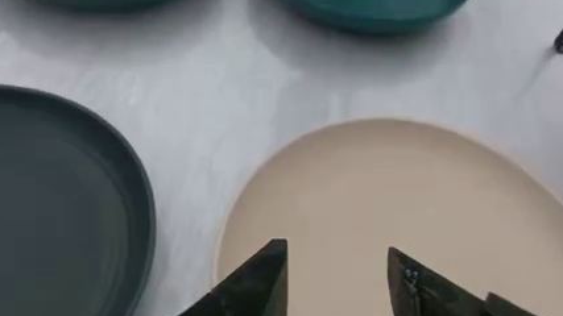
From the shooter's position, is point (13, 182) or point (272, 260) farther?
point (13, 182)

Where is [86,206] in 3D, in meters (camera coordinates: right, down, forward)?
(-0.104, 0.026, 0.227)

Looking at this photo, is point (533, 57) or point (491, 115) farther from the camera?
point (533, 57)

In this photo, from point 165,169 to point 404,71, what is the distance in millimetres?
187

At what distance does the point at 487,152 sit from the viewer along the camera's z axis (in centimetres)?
25.6

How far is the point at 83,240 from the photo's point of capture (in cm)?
21.5

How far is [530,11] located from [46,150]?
1.307 feet

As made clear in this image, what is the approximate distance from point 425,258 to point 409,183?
0.050 metres

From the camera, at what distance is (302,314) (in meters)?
0.209

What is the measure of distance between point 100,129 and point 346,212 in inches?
5.75

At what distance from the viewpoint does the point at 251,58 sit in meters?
0.315

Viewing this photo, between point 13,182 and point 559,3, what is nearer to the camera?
point 13,182

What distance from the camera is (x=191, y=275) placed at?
0.217 meters

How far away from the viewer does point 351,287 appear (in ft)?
0.717

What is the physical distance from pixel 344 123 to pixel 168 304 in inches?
5.76

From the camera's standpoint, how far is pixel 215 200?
0.244m

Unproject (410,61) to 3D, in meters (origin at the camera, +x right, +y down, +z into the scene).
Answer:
(0.099, -0.073, 0.327)

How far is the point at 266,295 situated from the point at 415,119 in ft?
0.707

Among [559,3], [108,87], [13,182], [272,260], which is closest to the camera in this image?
[272,260]

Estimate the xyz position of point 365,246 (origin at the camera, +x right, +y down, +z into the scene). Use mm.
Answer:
(47, 49, 233)

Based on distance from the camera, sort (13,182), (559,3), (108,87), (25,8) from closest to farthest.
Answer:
(13,182)
(108,87)
(25,8)
(559,3)

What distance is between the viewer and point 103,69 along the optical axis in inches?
11.75

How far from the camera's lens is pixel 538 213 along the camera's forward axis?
24.7 centimetres
